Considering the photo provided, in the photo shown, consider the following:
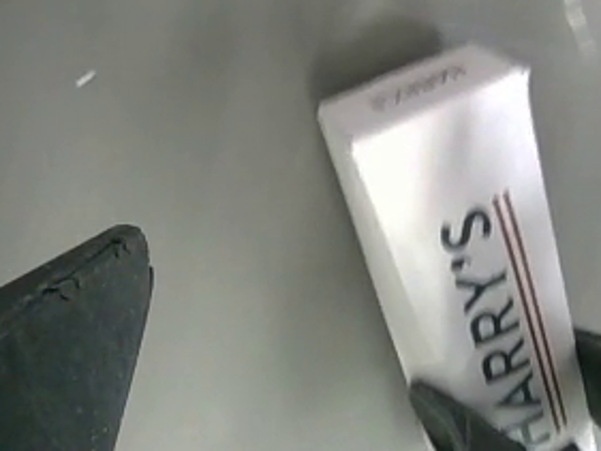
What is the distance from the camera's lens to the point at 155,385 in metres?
0.288

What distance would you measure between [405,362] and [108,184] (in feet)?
0.389

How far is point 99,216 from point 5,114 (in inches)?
1.62

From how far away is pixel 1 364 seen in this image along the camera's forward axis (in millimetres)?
99

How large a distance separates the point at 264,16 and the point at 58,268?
14.4 cm

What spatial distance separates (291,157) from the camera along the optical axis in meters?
0.272

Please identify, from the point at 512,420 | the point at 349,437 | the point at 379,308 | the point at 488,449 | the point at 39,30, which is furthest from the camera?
the point at 349,437

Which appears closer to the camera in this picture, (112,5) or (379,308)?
(112,5)

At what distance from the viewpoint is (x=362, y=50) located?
0.265 metres

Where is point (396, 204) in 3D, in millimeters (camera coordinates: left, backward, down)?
(-28, -241, -6)

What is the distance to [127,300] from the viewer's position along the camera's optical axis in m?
0.142

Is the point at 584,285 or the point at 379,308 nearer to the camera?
the point at 379,308

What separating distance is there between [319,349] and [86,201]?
103 millimetres

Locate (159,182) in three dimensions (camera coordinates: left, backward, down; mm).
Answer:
(42, -258, -13)

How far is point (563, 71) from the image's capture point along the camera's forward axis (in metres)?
0.300

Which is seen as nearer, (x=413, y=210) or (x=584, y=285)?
(x=413, y=210)

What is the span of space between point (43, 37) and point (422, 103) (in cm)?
10.5

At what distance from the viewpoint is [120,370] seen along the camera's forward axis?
14.0 centimetres

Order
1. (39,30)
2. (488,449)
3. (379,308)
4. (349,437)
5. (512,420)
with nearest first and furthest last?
(39,30) < (488,449) < (512,420) < (379,308) < (349,437)

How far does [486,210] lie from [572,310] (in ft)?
0.418

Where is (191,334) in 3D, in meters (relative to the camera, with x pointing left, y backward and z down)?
(0.035, -0.285, 0.035)

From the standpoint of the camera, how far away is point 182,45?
0.244 meters

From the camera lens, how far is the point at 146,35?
23.8 centimetres
